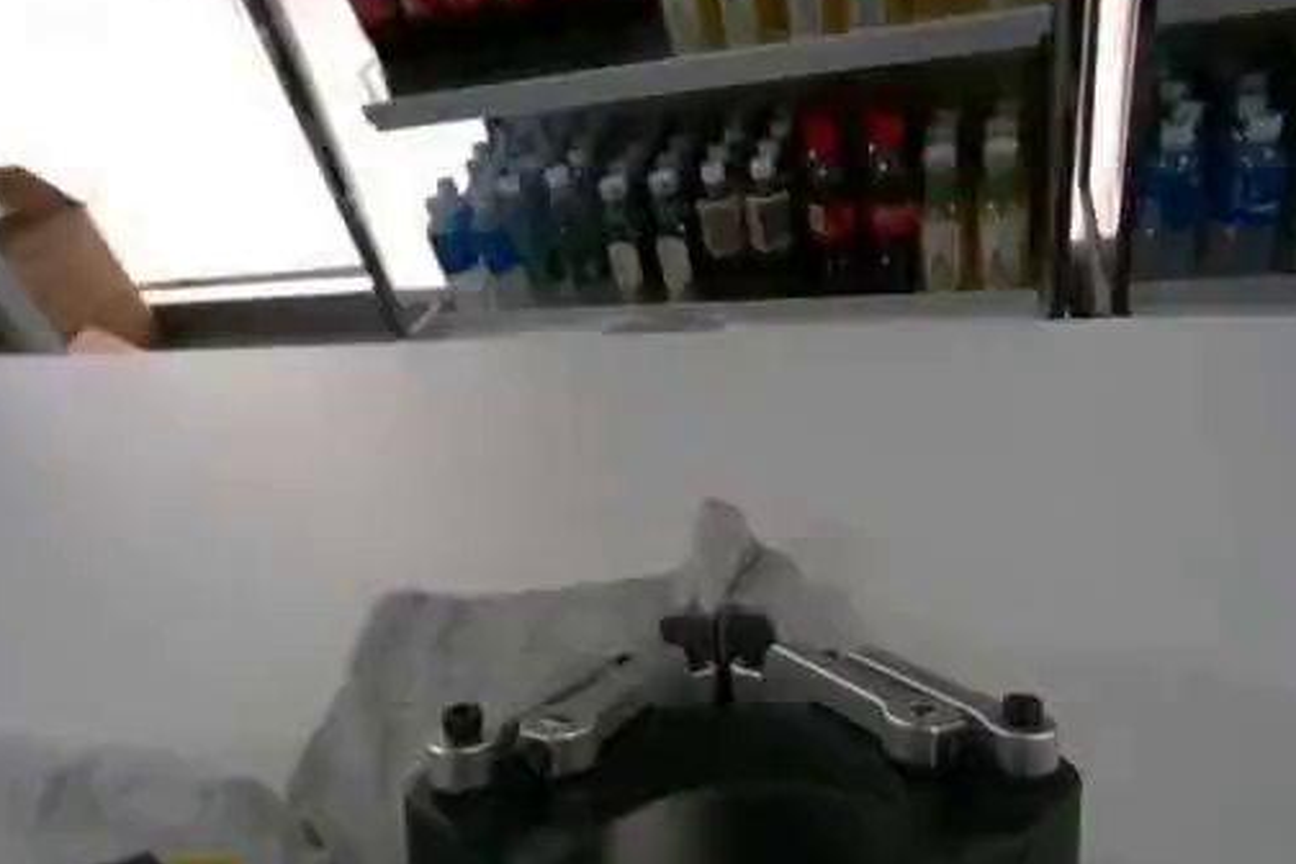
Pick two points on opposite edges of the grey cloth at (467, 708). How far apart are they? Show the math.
Actual span ≈ 14.2 cm
Endpoints: (295, 809), (757, 540)
Span in pixels = √((757 − 295)² + (809 − 540)²) = 535 px
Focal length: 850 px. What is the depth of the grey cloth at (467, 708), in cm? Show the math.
Distance = focal length × actual span ÷ span in pixels = 850 × 14.2 ÷ 535 = 22.6 cm
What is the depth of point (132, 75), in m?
2.09
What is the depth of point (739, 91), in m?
1.22
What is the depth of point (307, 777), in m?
0.22
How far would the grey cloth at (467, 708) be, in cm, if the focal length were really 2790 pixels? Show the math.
Distance = focal length × actual span ÷ span in pixels = 2790 × 14.2 ÷ 535 = 74.1 cm
